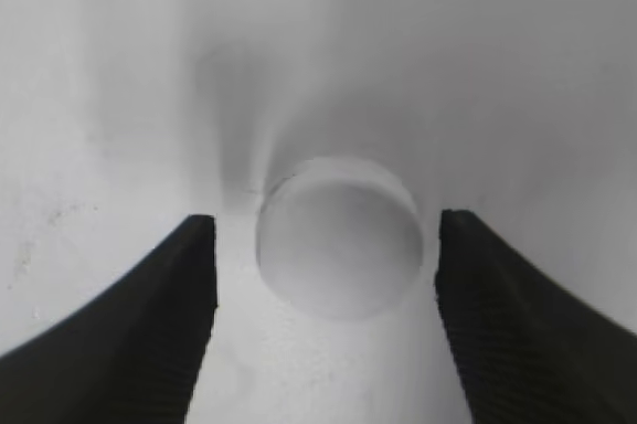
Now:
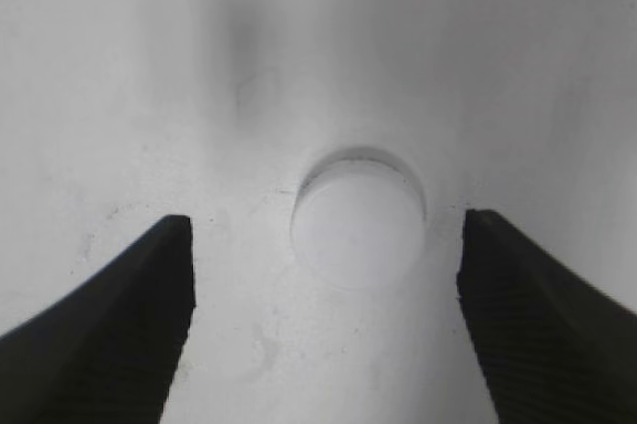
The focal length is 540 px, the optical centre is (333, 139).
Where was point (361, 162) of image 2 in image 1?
[343, 155]
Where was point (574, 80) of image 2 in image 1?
[607, 47]
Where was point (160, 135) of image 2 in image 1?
[103, 124]
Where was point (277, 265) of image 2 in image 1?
[248, 278]
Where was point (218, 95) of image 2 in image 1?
[168, 75]
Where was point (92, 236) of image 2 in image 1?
[33, 245]
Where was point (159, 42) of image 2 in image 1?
[94, 11]
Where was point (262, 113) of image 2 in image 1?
[221, 96]
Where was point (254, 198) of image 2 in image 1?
[217, 199]
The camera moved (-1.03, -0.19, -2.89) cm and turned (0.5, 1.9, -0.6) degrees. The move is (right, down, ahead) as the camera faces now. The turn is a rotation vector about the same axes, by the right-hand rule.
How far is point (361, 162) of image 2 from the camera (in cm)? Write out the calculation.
Same point in image 1: (343, 155)
Lens distortion: small
With the camera's turn undone = (343, 155) rotated by (-0.5, -1.9, 0.6) degrees = (325, 160)
Shift in x = 325 − 361 = -36 px
Pixels from centre = 325 − 333 = -8 px
Depth = (focal length × move right − pixels from centre × move ahead) / shift = (540 × (-1.03) − (-8) × (-2.89)) / (-36) = (-556.2 − 23.12) / (-36) = -579.32 / (-36) = 16.1 cm
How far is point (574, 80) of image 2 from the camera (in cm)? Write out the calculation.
Same point in image 1: (607, 47)
Lens distortion: small
With the camera's turn undone = (607, 47) rotated by (-0.5, -1.9, 0.6) degrees = (585, 56)
Shift in y = 56 − 80 = -24 px
Pixels from centre = 56 − 139 = -83 px
Depth = (focal length × move down − pixels from centre × move ahead) / shift = (540 × (-0.19) − (-83) × (-2.89)) / (-24) = (-102.6 − 239.87) / (-24) = -342.47 / (-24) = 14.3 cm
